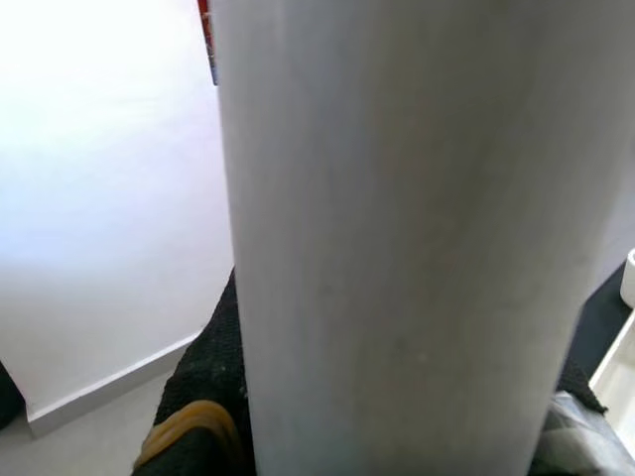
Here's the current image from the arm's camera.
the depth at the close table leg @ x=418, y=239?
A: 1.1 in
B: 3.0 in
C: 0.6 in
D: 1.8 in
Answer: D
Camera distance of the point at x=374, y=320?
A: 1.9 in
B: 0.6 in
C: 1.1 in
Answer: A
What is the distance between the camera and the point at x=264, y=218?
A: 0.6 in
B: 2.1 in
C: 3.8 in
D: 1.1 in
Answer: B
